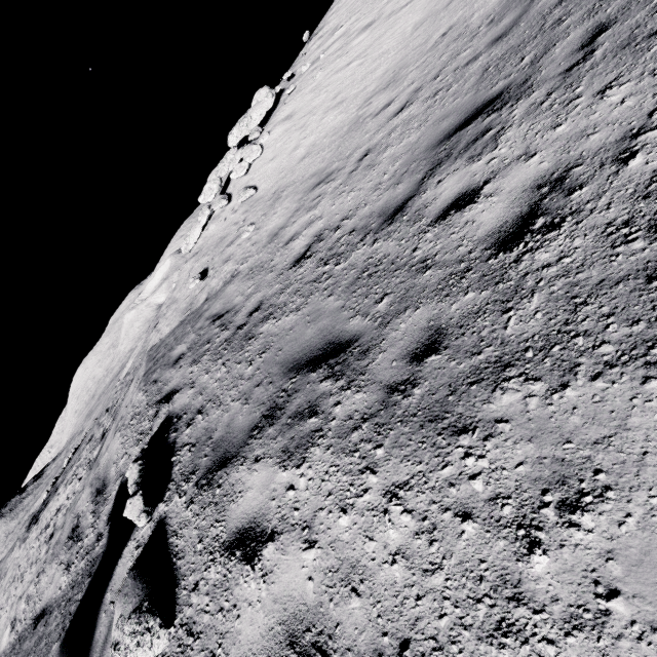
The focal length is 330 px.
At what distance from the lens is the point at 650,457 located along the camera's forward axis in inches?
59.2

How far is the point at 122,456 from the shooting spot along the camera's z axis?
6.34m

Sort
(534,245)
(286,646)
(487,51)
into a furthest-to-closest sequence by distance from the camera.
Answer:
(487,51)
(534,245)
(286,646)

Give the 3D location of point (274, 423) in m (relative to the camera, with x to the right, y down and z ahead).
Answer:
(-0.60, 1.06, 3.67)

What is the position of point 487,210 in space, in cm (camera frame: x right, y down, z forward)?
(164, -122, 340)

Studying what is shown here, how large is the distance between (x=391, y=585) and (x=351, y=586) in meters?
0.30

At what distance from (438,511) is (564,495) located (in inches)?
26.5

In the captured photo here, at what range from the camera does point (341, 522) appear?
2.39m

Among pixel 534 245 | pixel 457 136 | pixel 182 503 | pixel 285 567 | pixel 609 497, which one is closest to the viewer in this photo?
pixel 609 497

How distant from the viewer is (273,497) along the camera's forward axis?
2.99 m

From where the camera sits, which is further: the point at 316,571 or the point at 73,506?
the point at 73,506

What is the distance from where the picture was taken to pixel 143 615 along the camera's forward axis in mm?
3105

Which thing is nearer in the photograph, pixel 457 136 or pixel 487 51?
pixel 457 136

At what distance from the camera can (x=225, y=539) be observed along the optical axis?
10.2 ft

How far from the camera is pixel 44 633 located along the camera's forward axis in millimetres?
4805

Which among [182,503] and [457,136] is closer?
[182,503]

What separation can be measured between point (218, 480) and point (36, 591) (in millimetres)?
6186

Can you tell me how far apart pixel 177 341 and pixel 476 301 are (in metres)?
7.74

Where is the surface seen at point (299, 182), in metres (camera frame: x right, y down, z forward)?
(-0.84, -4.19, 9.41)

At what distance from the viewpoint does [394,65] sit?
9.49m

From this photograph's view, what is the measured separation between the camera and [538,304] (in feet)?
7.82

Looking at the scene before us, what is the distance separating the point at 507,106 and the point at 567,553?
4870 mm

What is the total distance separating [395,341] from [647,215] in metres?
1.99
